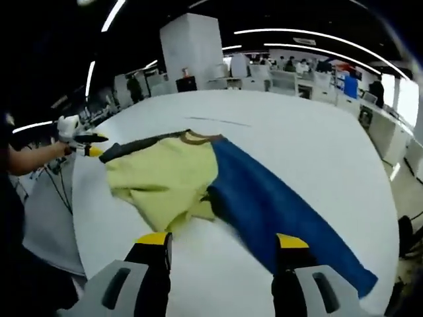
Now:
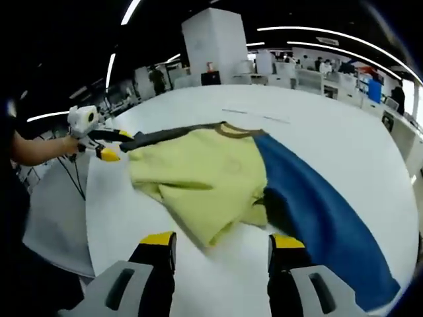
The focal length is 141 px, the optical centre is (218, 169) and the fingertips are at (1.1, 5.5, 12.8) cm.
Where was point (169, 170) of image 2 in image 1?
[139, 176]
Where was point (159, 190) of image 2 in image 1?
[131, 194]
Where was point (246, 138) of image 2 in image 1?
[205, 144]
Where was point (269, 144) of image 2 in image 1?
[225, 148]
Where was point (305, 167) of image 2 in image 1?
[258, 167]
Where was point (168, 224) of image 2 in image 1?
[139, 224]
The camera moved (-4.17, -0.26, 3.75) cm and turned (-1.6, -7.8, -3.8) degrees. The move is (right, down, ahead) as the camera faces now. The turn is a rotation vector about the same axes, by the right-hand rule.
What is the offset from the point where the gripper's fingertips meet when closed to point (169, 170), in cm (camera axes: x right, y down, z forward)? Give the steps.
Same point in image 1: (139, 176)
Lens distortion: too large to triangulate
Depth by eye ~ 27.1 cm
Right of the camera ~ -9.9 cm
Down from the camera ~ 0.1 cm
Offset = (right, down, depth) - fingertips = (-9.9, 0.1, 27.1) - (1.1, 5.5, 12.8) = (-11.0, -5.4, 14.3) cm
Is that point where the fingertips would close? no
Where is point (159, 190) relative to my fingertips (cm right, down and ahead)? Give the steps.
Same point in image 1: (131, 194)
Lens distortion: too large to triangulate
Depth by eye ~ 23.1 cm
Right of the camera ~ -10.5 cm
Down from the camera ~ 3.7 cm
Offset = (right, down, depth) - fingertips = (-10.5, 3.7, 23.1) - (1.1, 5.5, 12.8) = (-11.6, -1.8, 10.3) cm
Is that point where the fingertips would close? no
